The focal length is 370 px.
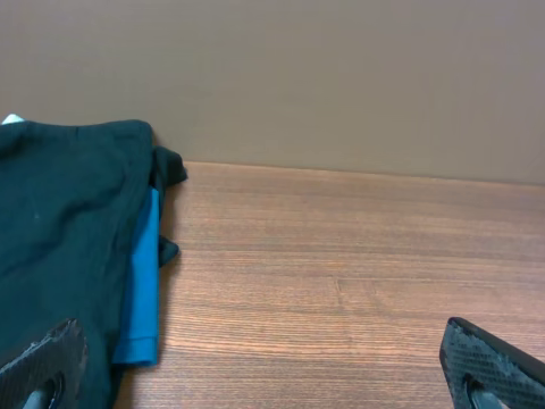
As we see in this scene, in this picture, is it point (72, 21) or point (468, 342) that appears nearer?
point (468, 342)

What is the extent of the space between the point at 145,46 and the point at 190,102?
3.88 inches

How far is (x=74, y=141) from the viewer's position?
0.501m

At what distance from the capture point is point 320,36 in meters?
0.512

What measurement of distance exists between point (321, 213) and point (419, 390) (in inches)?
10.32

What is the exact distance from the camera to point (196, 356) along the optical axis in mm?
289

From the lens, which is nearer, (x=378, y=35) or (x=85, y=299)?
(x=85, y=299)

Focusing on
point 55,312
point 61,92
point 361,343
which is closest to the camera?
point 55,312

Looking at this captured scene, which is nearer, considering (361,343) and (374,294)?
(361,343)

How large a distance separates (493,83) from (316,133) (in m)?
0.271

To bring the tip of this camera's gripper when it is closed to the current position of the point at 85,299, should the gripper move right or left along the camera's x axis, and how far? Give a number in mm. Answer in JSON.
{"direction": "left", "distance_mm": 140}

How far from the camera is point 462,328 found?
0.087 metres

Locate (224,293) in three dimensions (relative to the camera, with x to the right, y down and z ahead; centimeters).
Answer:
(-4.6, 8.5, 35.3)

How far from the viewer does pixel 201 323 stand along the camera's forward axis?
318mm

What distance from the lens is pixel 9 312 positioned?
10.31 inches

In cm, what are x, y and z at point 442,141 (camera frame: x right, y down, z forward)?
(27.7, -10.3, 60.3)

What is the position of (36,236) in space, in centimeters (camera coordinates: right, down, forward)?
(-20.7, 2.8, 31.8)

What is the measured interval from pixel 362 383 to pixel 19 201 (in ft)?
1.157

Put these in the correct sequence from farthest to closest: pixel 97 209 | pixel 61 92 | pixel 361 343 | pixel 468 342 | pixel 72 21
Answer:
pixel 61 92
pixel 72 21
pixel 97 209
pixel 361 343
pixel 468 342

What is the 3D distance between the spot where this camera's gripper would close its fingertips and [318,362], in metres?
0.223

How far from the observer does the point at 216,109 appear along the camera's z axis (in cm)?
57.2

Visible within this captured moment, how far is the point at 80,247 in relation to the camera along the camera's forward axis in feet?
1.045

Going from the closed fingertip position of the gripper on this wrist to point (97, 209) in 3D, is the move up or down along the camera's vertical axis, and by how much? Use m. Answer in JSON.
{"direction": "up", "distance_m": 0.029}

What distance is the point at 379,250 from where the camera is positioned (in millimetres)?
436

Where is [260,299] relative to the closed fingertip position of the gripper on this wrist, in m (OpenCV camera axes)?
(-0.009, 0.056, 0.254)

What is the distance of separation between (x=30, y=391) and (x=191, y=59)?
522mm

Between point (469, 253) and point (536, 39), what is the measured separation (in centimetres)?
32.4
